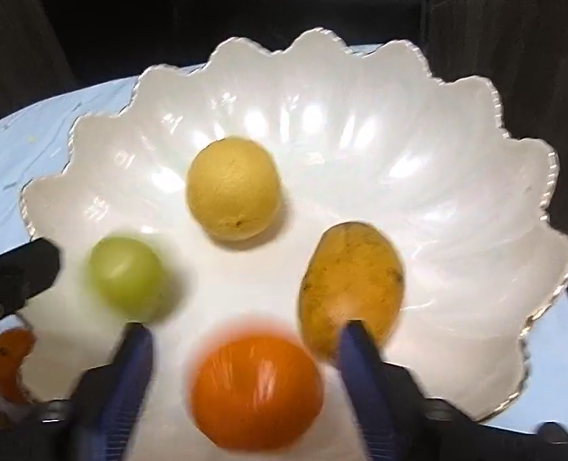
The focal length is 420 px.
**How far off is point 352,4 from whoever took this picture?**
40.6 cm

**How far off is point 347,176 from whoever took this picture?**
26.7 cm

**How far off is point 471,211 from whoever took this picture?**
21.5 cm

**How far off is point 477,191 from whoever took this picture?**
21.4 cm

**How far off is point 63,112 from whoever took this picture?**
37.6 cm

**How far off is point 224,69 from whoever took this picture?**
28.0 cm

